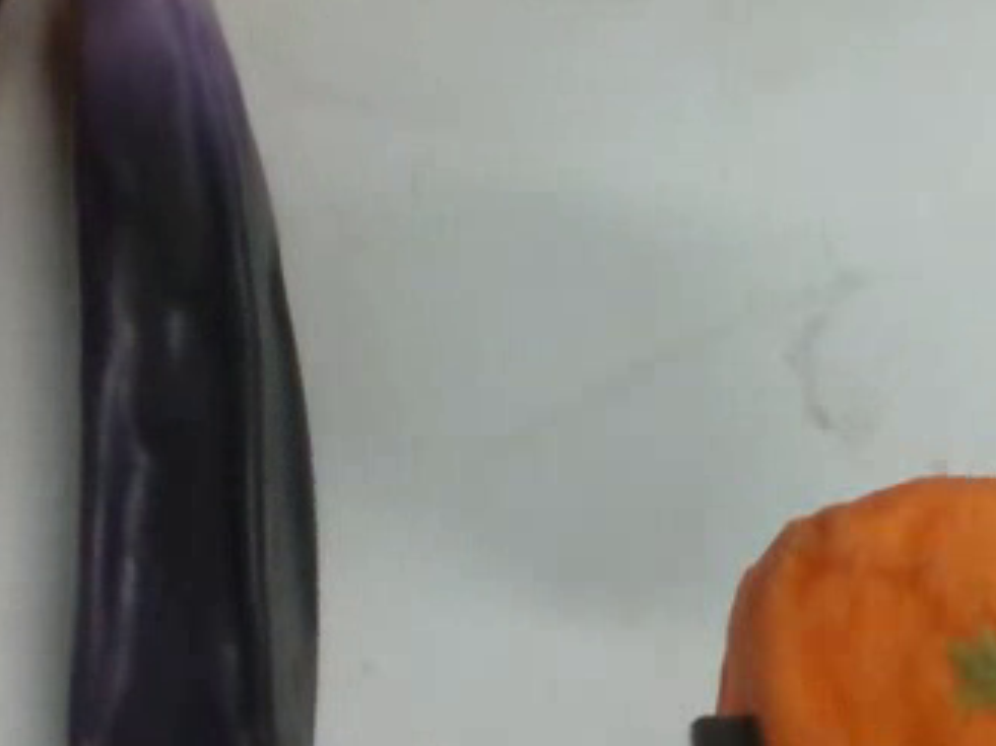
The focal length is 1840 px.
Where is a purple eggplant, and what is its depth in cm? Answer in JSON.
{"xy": [190, 710], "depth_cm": 29.6}
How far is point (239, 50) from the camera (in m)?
0.35
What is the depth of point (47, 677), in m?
0.33
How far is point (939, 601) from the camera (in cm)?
17.4
